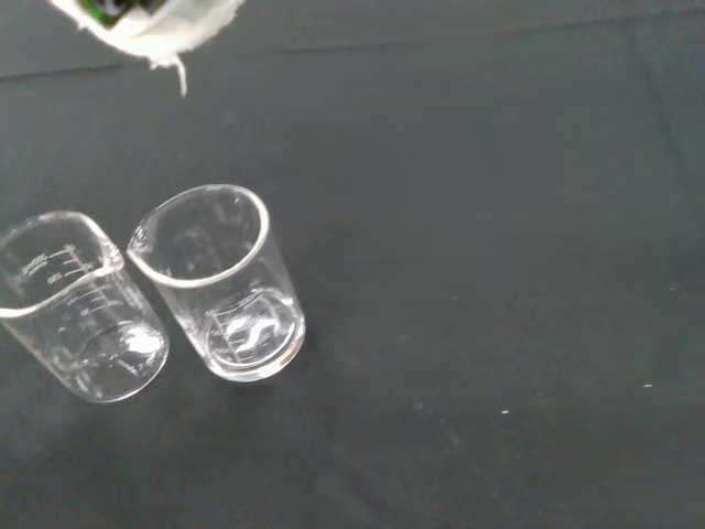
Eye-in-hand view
Where along the depth axis is point (337, 121), counting from the camera?
21 in

Find the distance between point (13, 385) and the camera.
16 in

Which has more distance from the camera: point (436, 452) or point (545, 112)?
point (545, 112)

depth from camera for point (340, 488)
13 in

